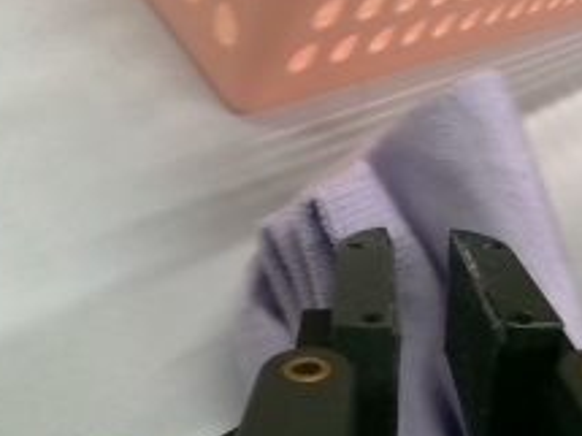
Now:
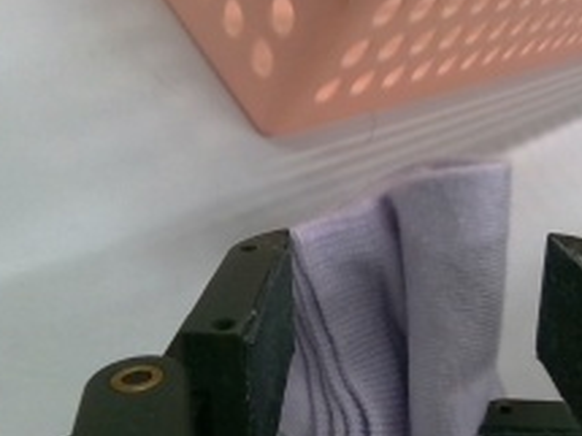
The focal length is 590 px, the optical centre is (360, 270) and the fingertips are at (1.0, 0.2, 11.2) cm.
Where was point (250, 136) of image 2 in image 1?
[221, 115]
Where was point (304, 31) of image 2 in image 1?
out of view
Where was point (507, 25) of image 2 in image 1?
out of view
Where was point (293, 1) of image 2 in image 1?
out of view
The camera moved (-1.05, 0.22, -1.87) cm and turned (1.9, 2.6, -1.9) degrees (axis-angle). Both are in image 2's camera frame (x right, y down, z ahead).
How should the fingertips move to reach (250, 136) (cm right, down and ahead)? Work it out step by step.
Match in image 1: (221, 115)
Lens distortion: small
With the camera's turn undone = (221, 115) rotated by (-1.9, -2.6, 1.9) degrees = (199, 129)
Disparity in x = 199 - 250 = -51 px
Pixels from centre = 199 - 360 = -161 px
Depth = (focal length · move right - pixels from centre · move ahead) / disparity = (590 · (-1.05) - (-161) · (-1.87)) / (-51) = (-619.5 - 301.07) / (-51) = -920.57 / (-51) = 18.1 cm
Right of the camera = (x - centre x) · depth / focal length = (250 - 360) · 18.1 / 590 = -3.4 cm
Down from the camera = (y - centre y) · depth / focal length = (136 - 270) · 18.1 / 590 = -4.1 cm
Offset = (right, down, depth) - fingertips = (-3.4, -4.1, 18.1) - (1.0, 0.2, 11.2) = (-4.4, -4.3, 6.9) cm
Would closing now pinch that exact spot? no
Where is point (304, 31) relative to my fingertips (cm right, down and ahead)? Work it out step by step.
Match in image 1: out of view, so can't triangulate
Estimated depth ≈ 14.8 cm
Right of the camera = (x - centre x) · depth / focal length = (304 - 360) · 14.8 / 590 = -1.4 cm
Down from the camera = (y - centre y) · depth / focal length = (31 - 270) · 14.8 / 590 = -6.0 cm
Offset = (right, down, depth) - fingertips = (-1.4, -6.0, 14.8) - (1.0, 0.2, 11.2) = (-2.4, -6.2, 3.6) cm
Would closing now pinch that exact spot? no
